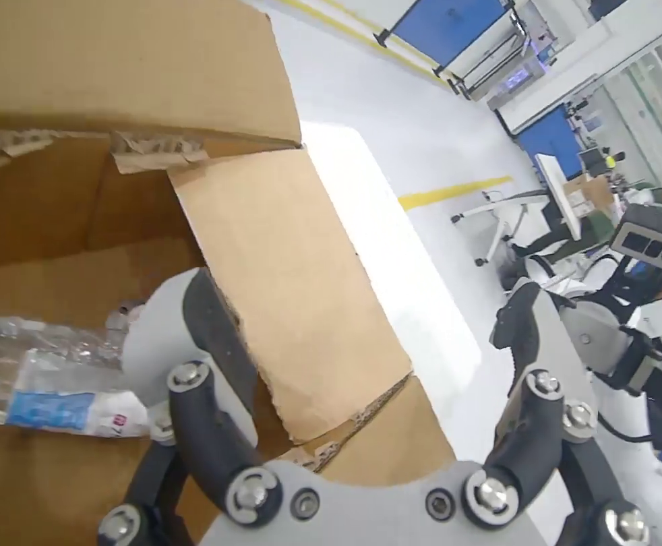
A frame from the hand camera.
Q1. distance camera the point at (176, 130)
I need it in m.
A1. 0.22

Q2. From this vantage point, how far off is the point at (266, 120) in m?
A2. 0.27

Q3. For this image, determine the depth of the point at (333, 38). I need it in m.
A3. 2.38

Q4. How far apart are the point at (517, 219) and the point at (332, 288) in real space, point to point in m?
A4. 3.66

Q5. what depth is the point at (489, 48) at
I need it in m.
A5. 3.61

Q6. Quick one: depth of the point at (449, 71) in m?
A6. 3.78

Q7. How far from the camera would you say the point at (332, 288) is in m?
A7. 0.27

